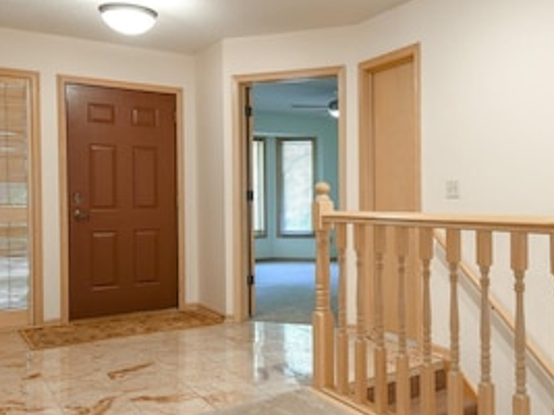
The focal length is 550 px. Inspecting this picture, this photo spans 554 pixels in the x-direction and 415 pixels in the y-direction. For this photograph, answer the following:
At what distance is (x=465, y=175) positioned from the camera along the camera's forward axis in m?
3.31

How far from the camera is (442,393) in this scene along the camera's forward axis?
3.07 metres

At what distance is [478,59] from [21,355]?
11.5 feet

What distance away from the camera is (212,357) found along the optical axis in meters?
3.70

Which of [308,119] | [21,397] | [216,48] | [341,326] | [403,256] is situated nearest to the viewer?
[403,256]

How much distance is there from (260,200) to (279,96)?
241cm

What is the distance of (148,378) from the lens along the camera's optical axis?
3318 millimetres

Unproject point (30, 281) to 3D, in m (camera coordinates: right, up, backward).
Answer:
(-1.90, -0.58, -4.86)

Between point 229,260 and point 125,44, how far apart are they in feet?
6.86

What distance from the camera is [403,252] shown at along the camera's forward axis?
203 cm

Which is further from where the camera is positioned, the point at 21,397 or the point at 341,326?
the point at 21,397

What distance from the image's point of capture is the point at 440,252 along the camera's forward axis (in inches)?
138

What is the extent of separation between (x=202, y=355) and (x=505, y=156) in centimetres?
230

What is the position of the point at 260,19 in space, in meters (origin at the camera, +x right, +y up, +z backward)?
(-0.09, 1.43, -4.28)

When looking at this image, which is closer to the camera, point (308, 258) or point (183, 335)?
point (183, 335)

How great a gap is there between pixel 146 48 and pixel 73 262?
77.1 inches

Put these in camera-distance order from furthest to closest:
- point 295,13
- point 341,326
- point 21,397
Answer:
point 295,13 > point 21,397 > point 341,326

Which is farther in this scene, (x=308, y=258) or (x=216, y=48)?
(x=308, y=258)

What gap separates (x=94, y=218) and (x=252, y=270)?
1.39 metres

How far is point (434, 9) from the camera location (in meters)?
3.53

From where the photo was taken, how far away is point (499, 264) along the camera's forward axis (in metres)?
3.12

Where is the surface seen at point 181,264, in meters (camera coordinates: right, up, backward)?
(-0.83, -0.53, -5.39)

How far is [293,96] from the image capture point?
746 centimetres
